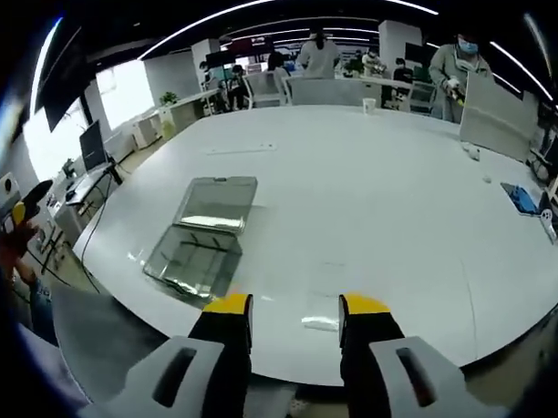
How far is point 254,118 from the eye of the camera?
947 mm

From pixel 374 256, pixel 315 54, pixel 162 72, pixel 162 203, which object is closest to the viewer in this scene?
pixel 374 256

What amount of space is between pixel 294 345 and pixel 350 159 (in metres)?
0.474

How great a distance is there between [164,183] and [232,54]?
3759mm

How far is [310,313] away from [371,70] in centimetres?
392.0

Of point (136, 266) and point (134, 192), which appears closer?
point (136, 266)

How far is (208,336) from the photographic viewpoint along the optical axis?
0.202ft

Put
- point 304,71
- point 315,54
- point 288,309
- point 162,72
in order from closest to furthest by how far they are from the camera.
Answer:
point 288,309
point 315,54
point 304,71
point 162,72

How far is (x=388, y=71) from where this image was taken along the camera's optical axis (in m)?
2.764

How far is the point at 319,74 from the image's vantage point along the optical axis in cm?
186.6

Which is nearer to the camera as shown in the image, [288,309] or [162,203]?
[288,309]

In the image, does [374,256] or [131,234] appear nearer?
[374,256]

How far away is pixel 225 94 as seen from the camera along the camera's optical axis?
3.767 meters

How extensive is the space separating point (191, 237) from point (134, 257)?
0.184 m

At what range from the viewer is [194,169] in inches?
23.91

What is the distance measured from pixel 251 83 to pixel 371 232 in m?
2.348

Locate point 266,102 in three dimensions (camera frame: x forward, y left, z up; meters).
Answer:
(2.089, 0.164, 1.303)

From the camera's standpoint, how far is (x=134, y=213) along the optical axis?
485 mm

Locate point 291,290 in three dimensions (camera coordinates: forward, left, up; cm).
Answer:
(26.6, -1.7, -12.0)

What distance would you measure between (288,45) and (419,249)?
5.983 metres

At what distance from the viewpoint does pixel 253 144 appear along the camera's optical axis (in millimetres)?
672

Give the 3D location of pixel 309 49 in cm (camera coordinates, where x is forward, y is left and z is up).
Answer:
(168.0, -33.1, 190.6)

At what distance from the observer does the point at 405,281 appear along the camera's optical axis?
234 mm
